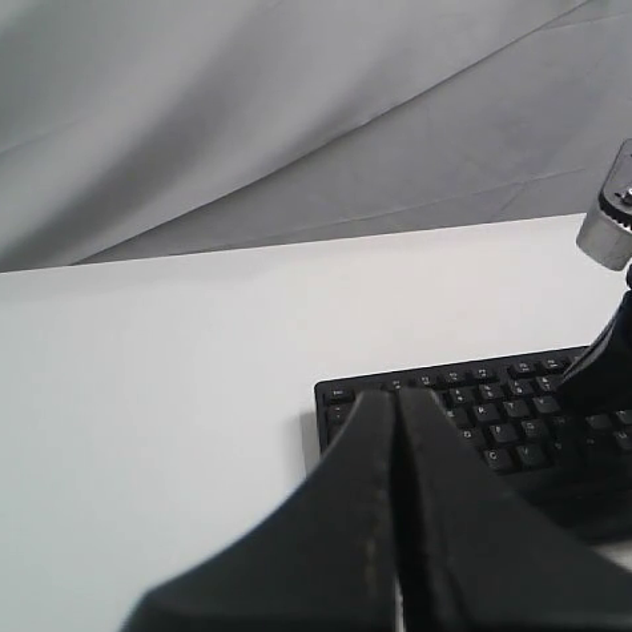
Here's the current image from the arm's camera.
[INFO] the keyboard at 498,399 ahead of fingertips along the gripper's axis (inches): 9.5
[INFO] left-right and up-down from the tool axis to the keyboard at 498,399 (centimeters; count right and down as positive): [6.3, 12.6]
